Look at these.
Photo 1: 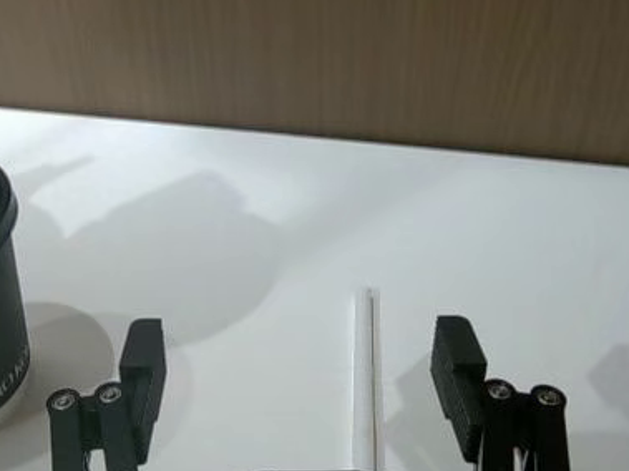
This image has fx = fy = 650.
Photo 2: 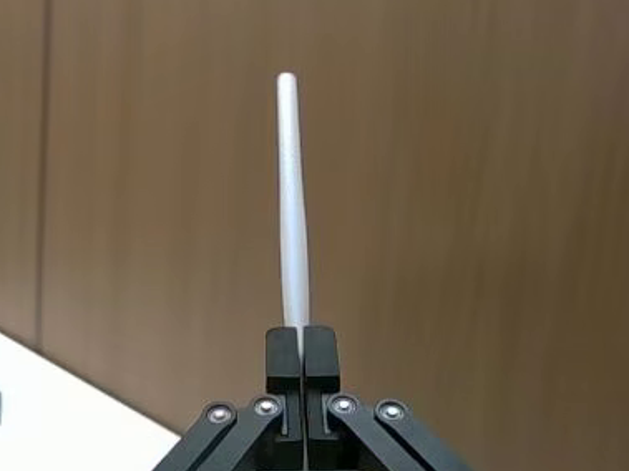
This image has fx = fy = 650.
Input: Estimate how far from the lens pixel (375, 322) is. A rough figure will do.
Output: From the viewpoint of this photo, pixel (375, 322) is 44 cm away.
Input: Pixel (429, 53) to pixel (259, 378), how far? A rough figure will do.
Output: Measured point to point, pixel (429, 53) and pixel (259, 378) are 27 cm apart.
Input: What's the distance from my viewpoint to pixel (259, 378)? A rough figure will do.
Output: From where the picture was taken, pixel (259, 378) is about 51 cm away.
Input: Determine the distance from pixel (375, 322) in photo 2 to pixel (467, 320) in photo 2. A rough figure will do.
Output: Measured point to point, pixel (375, 322) in photo 2 and pixel (467, 320) in photo 2 are 6 cm apart.
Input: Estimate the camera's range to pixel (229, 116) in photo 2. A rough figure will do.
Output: Pixel (229, 116) in photo 2 lies at roughly 49 cm from the camera.
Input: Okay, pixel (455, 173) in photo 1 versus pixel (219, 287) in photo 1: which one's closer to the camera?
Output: Between pixel (455, 173) in photo 1 and pixel (219, 287) in photo 1, the one that comes first in depth is pixel (219, 287) in photo 1.
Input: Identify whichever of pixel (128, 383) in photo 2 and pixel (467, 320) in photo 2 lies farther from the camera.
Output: Looking at pixel (128, 383) in photo 2 and pixel (467, 320) in photo 2, the one further back is pixel (128, 383) in photo 2.
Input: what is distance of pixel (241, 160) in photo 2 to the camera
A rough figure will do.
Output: The range from the camera to pixel (241, 160) in photo 2 is 49 cm.
